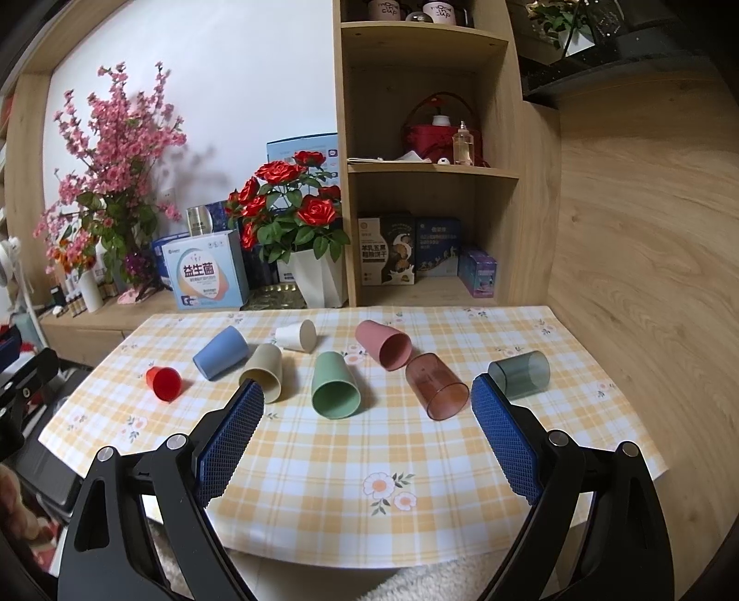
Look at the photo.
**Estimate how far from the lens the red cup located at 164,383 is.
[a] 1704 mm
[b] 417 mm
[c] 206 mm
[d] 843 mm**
b

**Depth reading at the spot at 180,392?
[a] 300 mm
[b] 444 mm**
b

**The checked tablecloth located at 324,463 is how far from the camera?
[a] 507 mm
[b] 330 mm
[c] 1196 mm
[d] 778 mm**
b

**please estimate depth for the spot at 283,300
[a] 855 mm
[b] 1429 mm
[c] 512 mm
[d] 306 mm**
a

